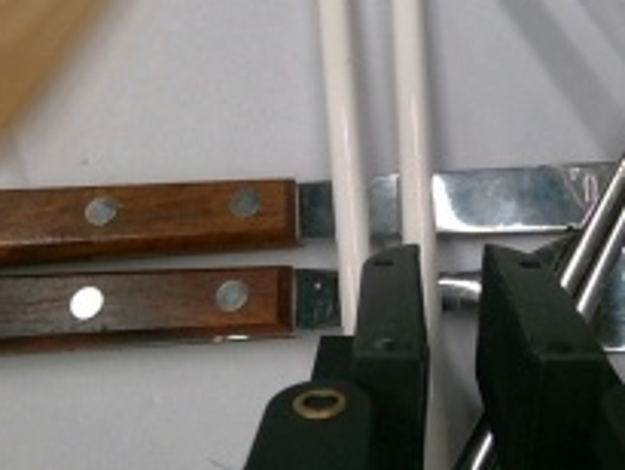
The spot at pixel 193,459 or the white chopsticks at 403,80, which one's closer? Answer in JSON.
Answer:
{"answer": "spot at pixel 193,459"}
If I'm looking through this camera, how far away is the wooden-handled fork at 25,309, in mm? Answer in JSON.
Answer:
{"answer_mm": 124}
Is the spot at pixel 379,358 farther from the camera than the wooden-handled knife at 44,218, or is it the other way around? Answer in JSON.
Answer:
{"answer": "wooden-handled knife at 44,218"}
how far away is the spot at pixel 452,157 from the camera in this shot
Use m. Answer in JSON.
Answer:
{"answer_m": 0.136}
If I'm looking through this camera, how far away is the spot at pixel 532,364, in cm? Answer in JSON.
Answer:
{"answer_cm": 7.0}
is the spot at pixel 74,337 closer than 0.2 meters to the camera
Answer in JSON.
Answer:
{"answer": true}
